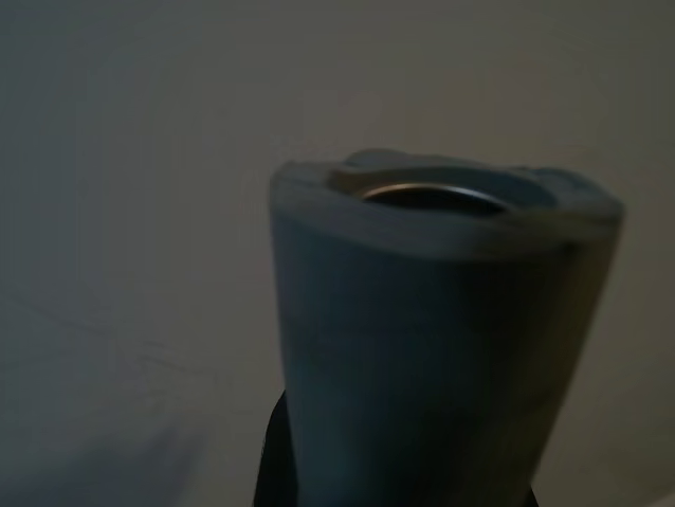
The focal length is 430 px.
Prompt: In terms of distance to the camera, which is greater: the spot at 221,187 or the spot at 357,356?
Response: The spot at 221,187, I'd say.

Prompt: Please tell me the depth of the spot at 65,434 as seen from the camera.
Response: Maybe 0.25 m.

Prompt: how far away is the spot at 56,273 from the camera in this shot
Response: Somewhere near 0.21 m.

